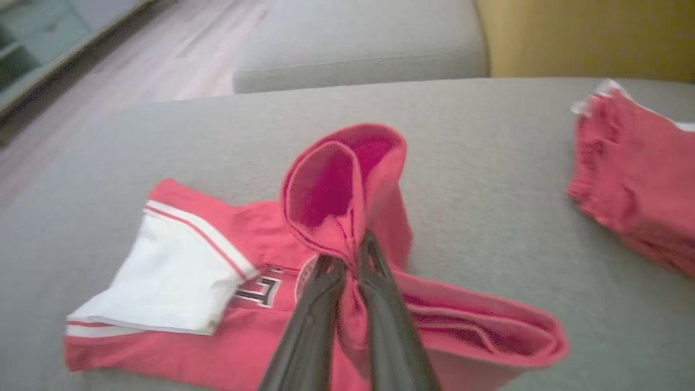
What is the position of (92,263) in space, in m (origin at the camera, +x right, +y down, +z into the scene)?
(-0.289, 0.053, 0.292)

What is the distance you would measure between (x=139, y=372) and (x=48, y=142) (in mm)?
1863

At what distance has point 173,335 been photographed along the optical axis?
0.219 meters

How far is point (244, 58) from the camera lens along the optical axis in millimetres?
604

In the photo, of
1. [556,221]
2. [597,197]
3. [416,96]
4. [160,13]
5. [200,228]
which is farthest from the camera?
[160,13]

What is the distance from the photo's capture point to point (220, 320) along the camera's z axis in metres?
0.213

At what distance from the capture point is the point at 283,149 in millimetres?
327

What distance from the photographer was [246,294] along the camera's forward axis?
228 mm

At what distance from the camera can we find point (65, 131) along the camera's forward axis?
4.462 feet

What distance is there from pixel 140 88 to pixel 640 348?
2.039 metres

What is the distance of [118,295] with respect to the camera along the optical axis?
0.246m

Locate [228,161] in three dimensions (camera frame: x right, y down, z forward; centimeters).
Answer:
(-15.0, -7.0, 33.4)

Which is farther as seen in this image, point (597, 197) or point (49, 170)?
point (49, 170)

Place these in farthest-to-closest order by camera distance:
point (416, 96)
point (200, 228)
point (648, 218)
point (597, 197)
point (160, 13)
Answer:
point (160, 13) > point (416, 96) > point (200, 228) > point (597, 197) > point (648, 218)

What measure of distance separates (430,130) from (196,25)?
2404 millimetres

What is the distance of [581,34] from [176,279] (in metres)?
0.608

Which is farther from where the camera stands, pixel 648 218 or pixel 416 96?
pixel 416 96

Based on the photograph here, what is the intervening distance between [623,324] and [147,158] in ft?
1.786

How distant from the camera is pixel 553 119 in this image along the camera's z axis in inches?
11.32

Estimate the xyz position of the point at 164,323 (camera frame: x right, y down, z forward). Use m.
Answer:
(-0.150, 0.087, 0.214)

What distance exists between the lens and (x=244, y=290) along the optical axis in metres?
0.230

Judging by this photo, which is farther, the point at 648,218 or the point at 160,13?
the point at 160,13

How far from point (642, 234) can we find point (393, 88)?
1.035ft
